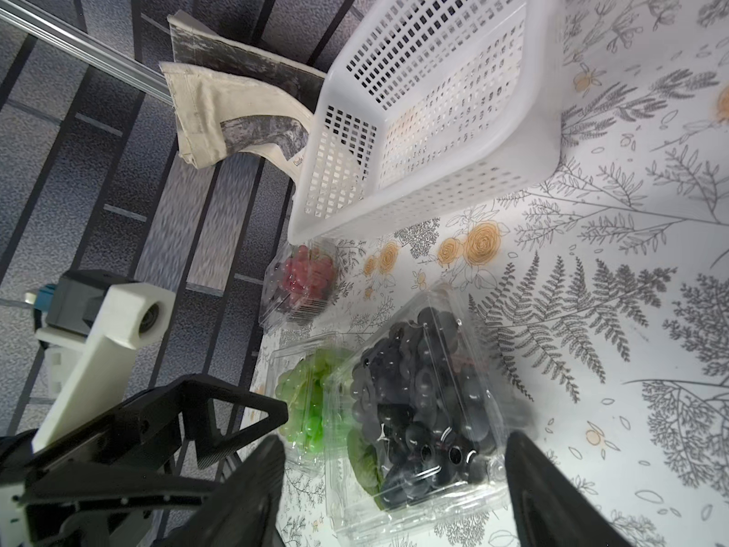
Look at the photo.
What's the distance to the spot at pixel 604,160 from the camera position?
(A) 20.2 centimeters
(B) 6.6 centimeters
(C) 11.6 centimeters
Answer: (A)
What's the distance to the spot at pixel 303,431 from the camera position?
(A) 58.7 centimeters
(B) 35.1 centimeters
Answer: (B)
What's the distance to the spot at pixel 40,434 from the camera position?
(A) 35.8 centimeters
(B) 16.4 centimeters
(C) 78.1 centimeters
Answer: (B)
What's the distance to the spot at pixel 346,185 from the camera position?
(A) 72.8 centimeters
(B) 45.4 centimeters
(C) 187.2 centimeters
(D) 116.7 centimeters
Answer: (B)
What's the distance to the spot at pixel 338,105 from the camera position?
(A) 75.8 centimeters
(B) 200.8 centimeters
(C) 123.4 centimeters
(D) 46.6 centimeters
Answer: (D)
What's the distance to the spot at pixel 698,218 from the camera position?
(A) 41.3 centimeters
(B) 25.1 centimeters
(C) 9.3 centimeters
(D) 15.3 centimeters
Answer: (D)
